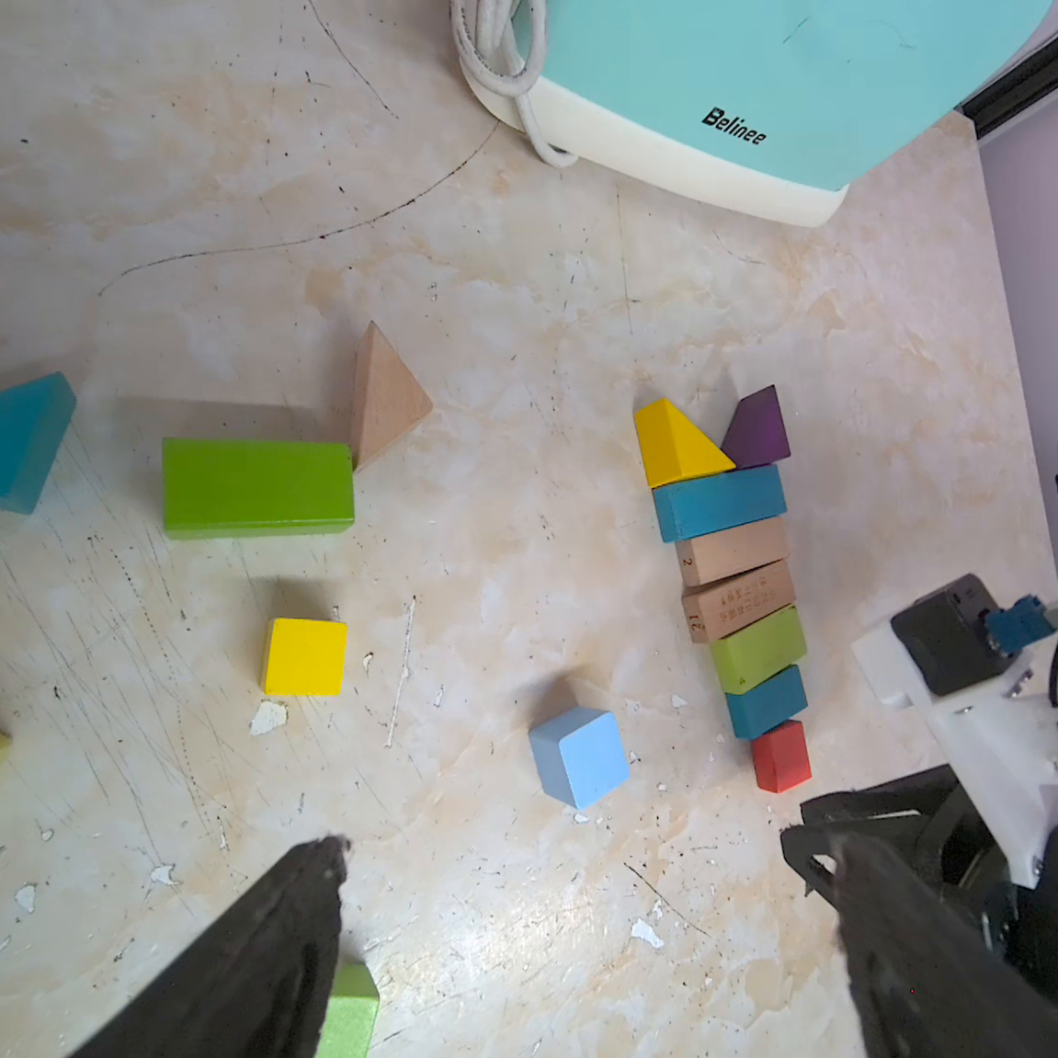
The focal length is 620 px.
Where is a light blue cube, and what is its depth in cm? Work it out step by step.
Position in the image: (579, 754)
Endpoints: (537, 772), (621, 745)
Apparent span = √((621 - 537)² + (772 - 745)²) = 88 px
Physical span ≈ 3.9 cm
Distance from the camera = focal length × physical span / apparent span = 620 × 3.9 / 88 = 27.5 cm
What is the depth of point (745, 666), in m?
0.342
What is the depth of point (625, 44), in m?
0.280
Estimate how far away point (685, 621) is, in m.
0.343
